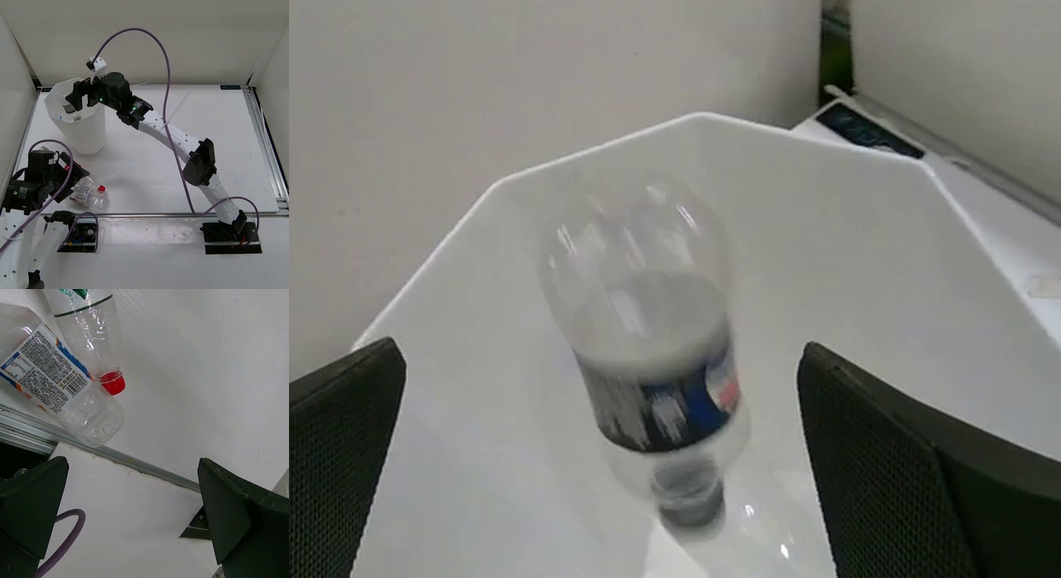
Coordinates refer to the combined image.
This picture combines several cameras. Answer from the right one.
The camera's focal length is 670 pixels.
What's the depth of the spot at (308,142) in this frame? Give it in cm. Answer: About 43.2 cm.
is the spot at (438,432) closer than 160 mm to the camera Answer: No.
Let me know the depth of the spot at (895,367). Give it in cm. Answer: Depth: 24.3 cm.
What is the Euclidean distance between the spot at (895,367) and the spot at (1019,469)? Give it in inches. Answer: My estimate is 6.4 in.
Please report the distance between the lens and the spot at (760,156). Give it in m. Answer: The spot at (760,156) sits about 0.256 m away.
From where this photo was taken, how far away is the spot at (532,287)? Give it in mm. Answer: It's 281 mm away.
